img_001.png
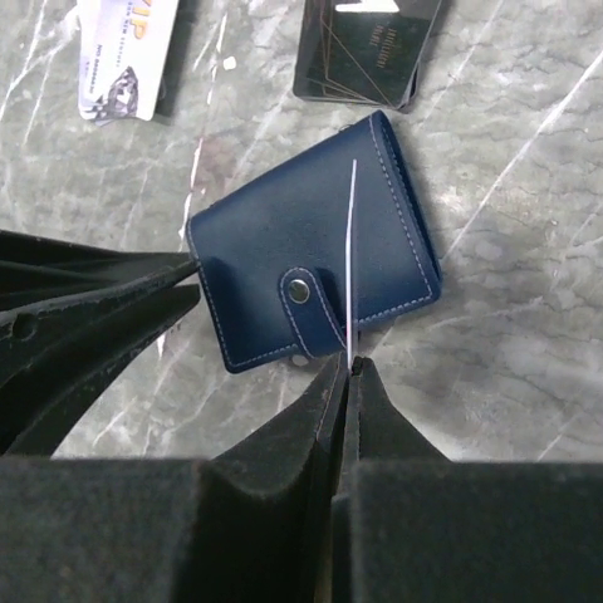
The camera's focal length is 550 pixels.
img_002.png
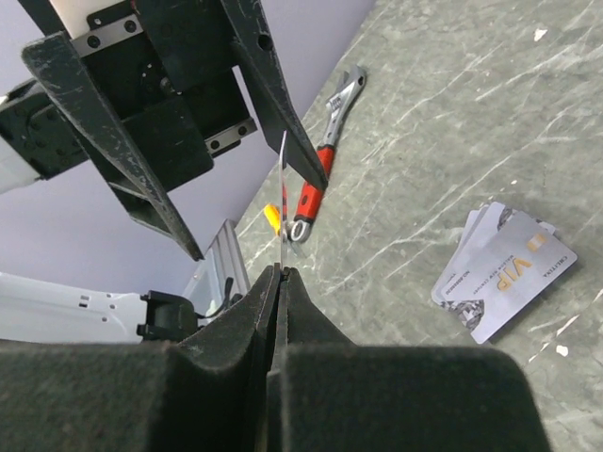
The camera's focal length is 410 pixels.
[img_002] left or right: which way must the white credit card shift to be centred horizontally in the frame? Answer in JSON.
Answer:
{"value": "left"}
